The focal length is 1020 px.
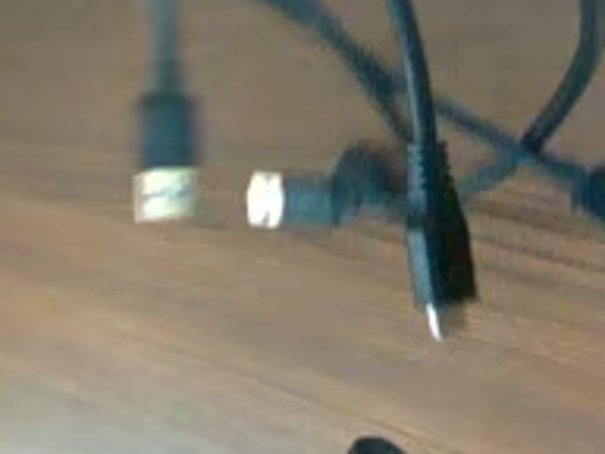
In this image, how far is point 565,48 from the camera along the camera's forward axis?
43.8 centimetres

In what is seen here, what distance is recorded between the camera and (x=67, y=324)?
55.5 centimetres

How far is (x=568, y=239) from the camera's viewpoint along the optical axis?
1.363 ft

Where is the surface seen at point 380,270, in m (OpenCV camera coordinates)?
(0.030, 0.018, 0.456)

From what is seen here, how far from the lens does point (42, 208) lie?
0.596 m

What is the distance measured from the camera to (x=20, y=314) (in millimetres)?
580

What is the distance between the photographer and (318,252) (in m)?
0.476

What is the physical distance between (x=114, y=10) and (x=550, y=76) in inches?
11.02

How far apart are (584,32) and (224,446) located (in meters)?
0.232

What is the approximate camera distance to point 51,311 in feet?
1.860

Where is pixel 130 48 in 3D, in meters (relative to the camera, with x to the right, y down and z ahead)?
(-0.101, -0.105, 0.592)

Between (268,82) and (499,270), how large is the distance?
0.522 ft

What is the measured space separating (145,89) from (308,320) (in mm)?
182

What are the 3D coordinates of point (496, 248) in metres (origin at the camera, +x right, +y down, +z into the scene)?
(0.072, 0.007, 0.430)

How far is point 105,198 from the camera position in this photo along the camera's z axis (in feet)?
1.862

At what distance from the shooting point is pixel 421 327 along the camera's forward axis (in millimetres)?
438
